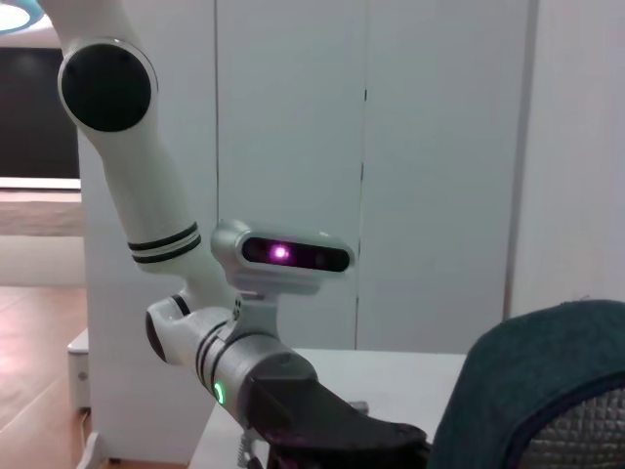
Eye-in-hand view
### How long would a straight line from pixel <538, 58> to pixel <539, 240> be?
a. 0.4 meters b. 0.5 meters
a. 0.4 meters

### Need depth of pixel <368, 86> from the camera.
a. 1.4 meters b. 3.9 meters c. 0.8 meters d. 2.3 meters
a. 1.4 meters

### What depth would a depth sensor at the camera report for pixel <538, 58>?
a. 3.9 meters b. 1.3 meters c. 2.2 meters d. 6.9 meters
b. 1.3 meters

### How much distance separates the camera from pixel <407, 269>?
a. 1.5 meters b. 0.7 meters
a. 1.5 meters

### How far off is pixel <90, 222> from whoever took this picture?
a. 4.7 meters b. 3.2 meters c. 2.2 meters d. 1.6 meters
d. 1.6 meters

### which one closer to camera, pixel <539, 240> or pixel <165, 82>?
a. pixel <539, 240> b. pixel <165, 82>
a. pixel <539, 240>

### Please tell me the depth of pixel <461, 33> as seen from the camera.
a. 1.3 meters b. 0.7 meters
a. 1.3 meters

